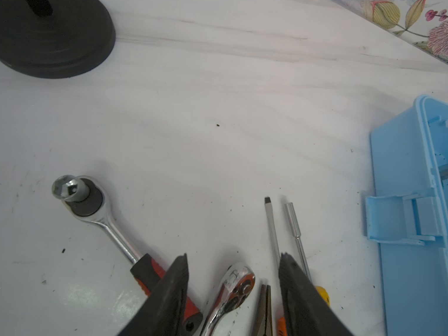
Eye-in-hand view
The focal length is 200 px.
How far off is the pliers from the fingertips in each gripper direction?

It needs 27 millimetres to the right, 106 millimetres down and 33 millimetres forward.

